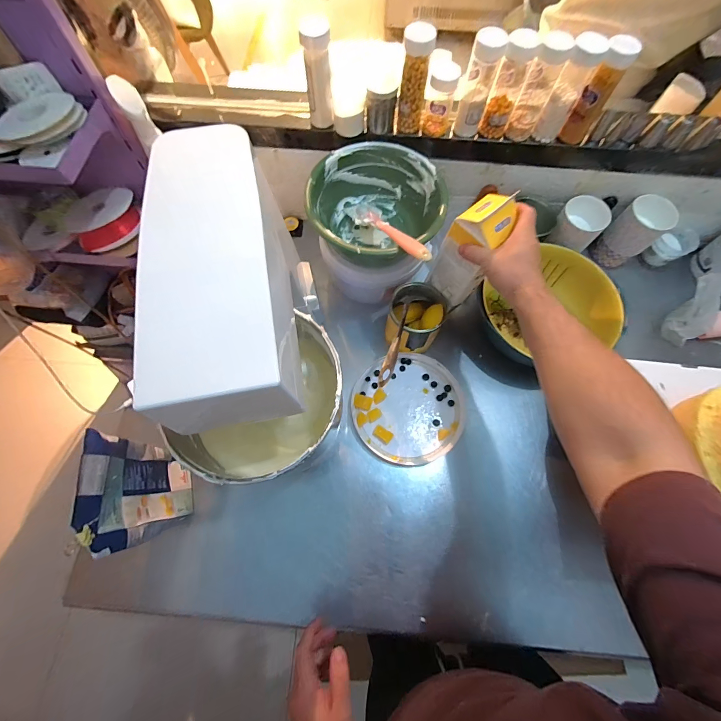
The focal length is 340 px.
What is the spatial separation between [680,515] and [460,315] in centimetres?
52.9

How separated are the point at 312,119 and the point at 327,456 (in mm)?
583

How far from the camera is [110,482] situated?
0.42 metres

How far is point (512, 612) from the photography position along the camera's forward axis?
519mm

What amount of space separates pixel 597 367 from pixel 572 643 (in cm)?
45.4

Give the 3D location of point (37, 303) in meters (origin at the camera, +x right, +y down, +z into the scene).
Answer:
(-0.877, -0.155, 0.910)

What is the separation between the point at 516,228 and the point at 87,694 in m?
1.64

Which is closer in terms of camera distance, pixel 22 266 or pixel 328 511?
pixel 328 511

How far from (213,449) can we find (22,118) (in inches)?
22.17

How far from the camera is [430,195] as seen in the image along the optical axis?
586 mm

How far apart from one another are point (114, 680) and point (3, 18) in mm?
1584

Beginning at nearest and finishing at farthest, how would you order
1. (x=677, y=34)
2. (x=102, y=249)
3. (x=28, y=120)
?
1. (x=28, y=120)
2. (x=102, y=249)
3. (x=677, y=34)

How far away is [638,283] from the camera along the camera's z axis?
30.45 inches

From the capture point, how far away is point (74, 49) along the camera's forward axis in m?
0.48

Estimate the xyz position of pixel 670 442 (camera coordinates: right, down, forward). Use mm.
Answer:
(265, 70, 287)

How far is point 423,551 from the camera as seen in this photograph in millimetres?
543

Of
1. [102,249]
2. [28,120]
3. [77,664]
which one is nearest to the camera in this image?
[28,120]

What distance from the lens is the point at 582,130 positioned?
56.3 cm

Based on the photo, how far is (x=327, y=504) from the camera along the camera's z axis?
22.24 inches

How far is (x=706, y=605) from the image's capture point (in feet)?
0.64

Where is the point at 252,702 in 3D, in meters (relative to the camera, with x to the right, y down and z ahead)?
(-0.343, 1.087, 1.066)

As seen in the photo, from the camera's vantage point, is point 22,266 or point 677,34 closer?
point 22,266

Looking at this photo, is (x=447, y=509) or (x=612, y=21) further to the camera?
(x=612, y=21)
